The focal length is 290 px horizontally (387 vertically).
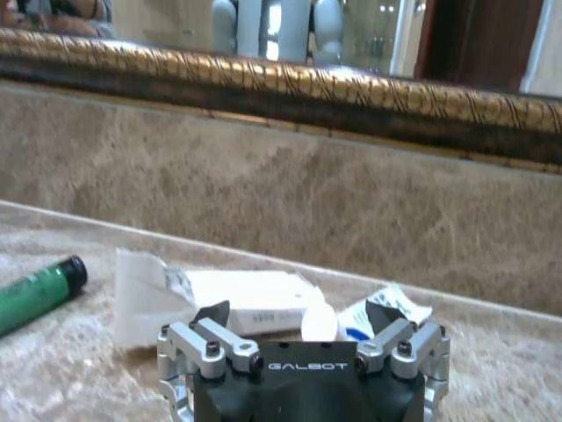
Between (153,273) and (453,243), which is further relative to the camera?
(453,243)

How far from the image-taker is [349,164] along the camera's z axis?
32.9 centimetres

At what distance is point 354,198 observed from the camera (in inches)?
13.21

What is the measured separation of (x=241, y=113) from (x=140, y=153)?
0.143m

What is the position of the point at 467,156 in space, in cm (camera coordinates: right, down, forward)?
(20.1, -4.9, 30.5)

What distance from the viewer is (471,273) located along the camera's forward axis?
1.084 ft

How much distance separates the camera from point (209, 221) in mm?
373

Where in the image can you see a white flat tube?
[401,304]

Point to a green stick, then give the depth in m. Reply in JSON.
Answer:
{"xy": [39, 285], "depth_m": 0.239}

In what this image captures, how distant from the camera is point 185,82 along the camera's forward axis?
331mm

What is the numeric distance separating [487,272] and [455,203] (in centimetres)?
7.5

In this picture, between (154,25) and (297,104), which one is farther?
(154,25)

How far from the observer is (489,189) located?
310 millimetres

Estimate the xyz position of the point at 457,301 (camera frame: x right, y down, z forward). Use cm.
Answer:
(20.6, 7.3, 33.0)

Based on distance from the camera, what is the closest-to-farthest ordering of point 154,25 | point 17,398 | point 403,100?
point 17,398 → point 403,100 → point 154,25

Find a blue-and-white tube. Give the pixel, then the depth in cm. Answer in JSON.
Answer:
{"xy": [355, 320], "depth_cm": 27.5}

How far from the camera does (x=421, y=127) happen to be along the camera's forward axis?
11.80 inches

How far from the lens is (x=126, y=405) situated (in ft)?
0.600

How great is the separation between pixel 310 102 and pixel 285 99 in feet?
0.091

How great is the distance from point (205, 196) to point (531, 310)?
40.5 cm
